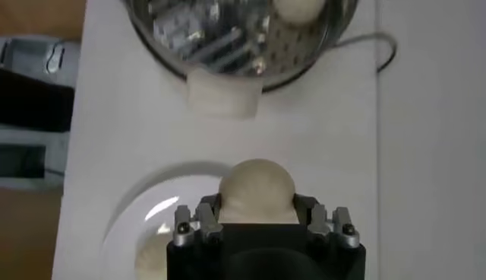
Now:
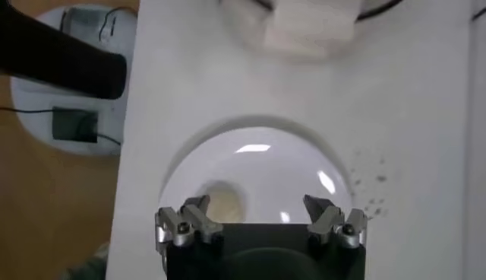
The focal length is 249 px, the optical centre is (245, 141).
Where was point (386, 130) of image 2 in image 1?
[314, 168]
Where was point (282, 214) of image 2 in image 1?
hidden
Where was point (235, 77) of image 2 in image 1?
[176, 126]
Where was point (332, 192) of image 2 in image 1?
hidden
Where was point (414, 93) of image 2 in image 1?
[335, 135]
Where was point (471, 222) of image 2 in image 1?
[385, 244]
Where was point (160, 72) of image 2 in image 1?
[103, 123]
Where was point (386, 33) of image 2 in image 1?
[309, 83]
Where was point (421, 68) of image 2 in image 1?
[339, 113]
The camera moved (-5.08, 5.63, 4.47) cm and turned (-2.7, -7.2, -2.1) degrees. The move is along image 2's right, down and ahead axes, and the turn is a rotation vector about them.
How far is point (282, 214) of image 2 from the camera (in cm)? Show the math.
Same point in image 1: hidden, so can't triangulate
Depth by eye: about 41.7 cm
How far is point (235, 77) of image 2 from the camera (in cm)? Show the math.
Same point in image 1: (176, 126)
Lens distortion: small
With the camera's turn undone = (176, 126) rotated by (2.7, 7.2, 2.1) degrees = (209, 113)
Shift in y = 113 - 77 = 36 px
Pixels from centre = 113 - 141 = -28 px
Depth = (focal length * move down - pixels from centre * move ahead) / shift = (249 * 5.63 - (-28) * 4.47) / 36 = (1401.87 - (-125.16)) / 36 = 1527.03 / 36 = 42.4 cm
